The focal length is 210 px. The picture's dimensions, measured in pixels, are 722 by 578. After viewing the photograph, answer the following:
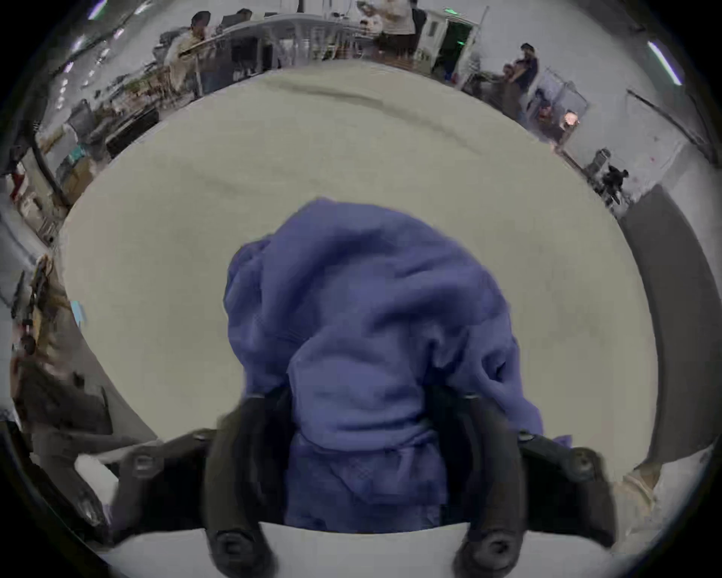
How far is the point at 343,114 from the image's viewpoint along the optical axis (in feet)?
0.903

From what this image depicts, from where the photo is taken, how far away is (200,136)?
0.748ft

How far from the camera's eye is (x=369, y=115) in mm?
285

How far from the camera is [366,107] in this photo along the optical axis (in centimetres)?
30.2

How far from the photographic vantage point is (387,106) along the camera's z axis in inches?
12.33

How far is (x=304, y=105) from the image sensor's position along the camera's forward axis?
28.1 centimetres
